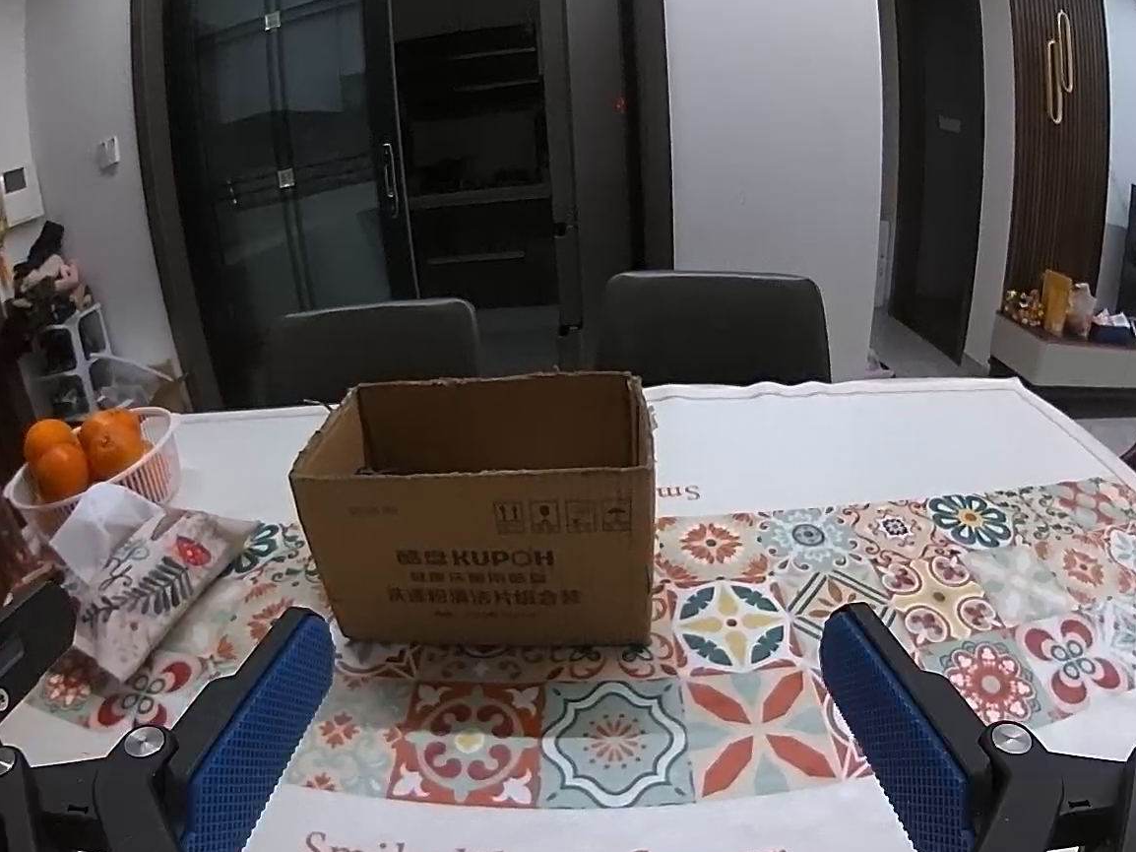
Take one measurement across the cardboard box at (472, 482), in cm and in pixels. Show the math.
Real size ≈ 20.8 cm
Edges: (472, 377), (472, 644)
Size in the image = 644 - 377 = 267 px
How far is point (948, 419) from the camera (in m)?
0.687
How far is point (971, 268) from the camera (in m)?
2.518
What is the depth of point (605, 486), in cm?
34.9
